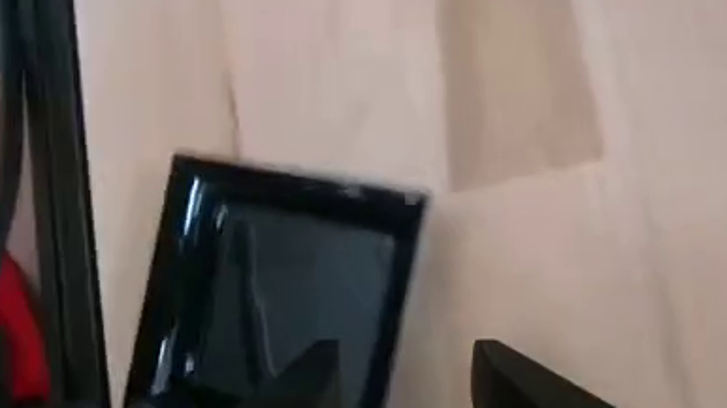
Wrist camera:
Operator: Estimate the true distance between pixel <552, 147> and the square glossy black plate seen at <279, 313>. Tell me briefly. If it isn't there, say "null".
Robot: Straight-line distance, pixel <552, 147> to the square glossy black plate seen at <279, 313>: 6.9 cm.
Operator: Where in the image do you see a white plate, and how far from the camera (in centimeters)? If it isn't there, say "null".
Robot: null
